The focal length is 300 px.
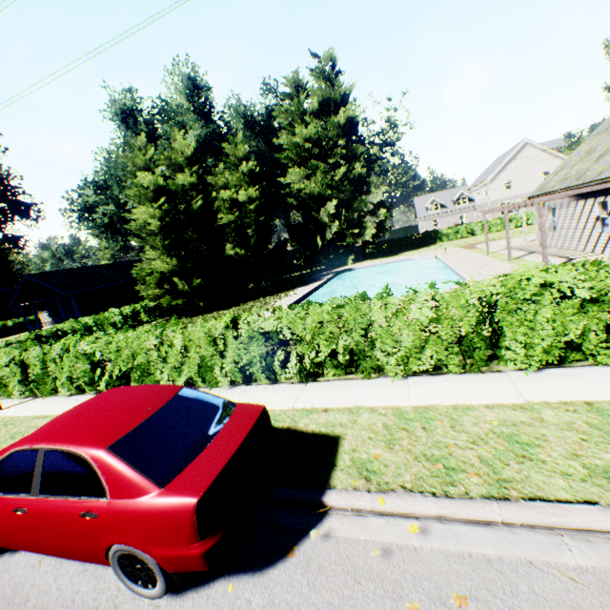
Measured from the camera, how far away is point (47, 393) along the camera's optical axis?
393 inches

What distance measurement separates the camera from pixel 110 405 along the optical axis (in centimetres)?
397

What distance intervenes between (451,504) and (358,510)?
1037mm

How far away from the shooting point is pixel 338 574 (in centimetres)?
298

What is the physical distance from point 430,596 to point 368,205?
3797 cm

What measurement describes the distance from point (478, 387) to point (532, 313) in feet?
5.49

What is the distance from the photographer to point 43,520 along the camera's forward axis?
10.8 ft

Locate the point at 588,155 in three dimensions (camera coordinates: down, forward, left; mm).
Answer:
(-8299, 16969, -15776)

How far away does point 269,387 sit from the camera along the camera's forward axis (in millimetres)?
7297

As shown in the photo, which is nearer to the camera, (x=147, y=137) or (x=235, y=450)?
(x=235, y=450)

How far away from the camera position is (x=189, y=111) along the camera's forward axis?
35.5 m

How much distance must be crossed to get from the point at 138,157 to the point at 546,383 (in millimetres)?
23507

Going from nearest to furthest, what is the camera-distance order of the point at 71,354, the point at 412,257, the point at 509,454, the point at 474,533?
the point at 474,533, the point at 509,454, the point at 71,354, the point at 412,257

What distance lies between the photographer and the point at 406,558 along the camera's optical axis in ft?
9.85

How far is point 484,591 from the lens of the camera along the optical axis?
103 inches

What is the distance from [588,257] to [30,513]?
20299 mm

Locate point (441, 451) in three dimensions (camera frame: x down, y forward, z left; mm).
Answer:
(1981, 4129, -1852)

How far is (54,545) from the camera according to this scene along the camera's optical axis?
338cm

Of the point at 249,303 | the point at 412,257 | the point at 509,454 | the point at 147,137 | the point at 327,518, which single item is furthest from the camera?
the point at 147,137

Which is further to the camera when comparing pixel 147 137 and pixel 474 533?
pixel 147 137

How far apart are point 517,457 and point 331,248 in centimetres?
3458

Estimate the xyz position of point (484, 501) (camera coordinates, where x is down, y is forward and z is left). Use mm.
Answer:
(2120, 3285, -1935)

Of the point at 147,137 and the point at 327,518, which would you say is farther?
the point at 147,137
